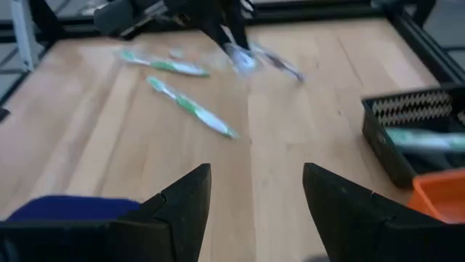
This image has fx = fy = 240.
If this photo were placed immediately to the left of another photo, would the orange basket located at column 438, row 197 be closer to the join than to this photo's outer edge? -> yes
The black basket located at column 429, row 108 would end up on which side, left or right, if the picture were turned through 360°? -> right
